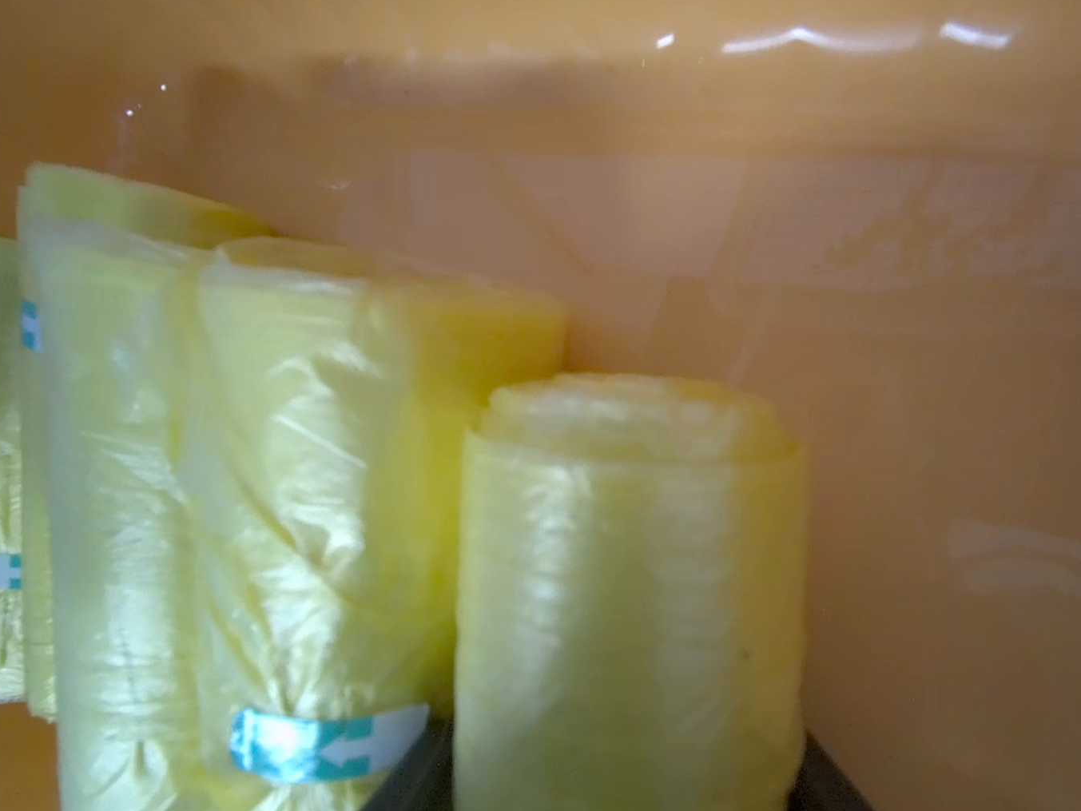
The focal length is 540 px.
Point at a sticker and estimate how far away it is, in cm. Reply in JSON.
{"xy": [288, 750], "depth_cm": 7.6}
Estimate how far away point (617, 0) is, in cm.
9.5
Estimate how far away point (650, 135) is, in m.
0.099
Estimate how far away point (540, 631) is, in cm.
6.3
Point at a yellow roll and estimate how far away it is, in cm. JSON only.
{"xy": [564, 583], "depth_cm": 6.2}
